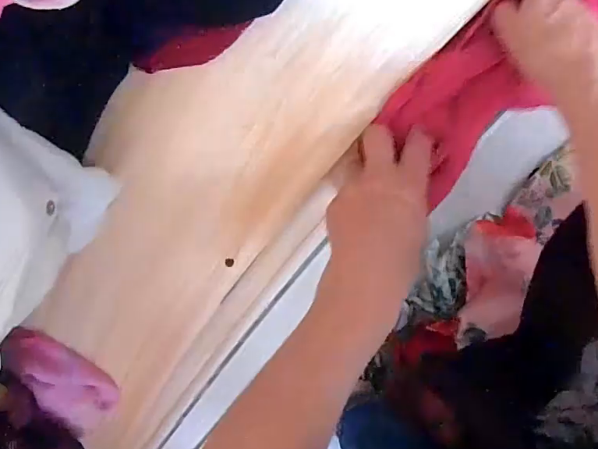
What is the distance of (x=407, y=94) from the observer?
0.340m

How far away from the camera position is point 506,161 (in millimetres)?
544

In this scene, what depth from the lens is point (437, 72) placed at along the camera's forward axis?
1.089ft

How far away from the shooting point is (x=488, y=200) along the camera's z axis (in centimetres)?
55.2

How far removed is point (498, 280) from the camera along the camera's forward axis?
0.510 metres

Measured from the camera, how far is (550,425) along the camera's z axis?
0.324 metres

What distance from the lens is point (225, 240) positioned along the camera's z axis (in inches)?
15.70

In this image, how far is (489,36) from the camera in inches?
12.44

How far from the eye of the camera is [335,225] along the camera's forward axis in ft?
1.073
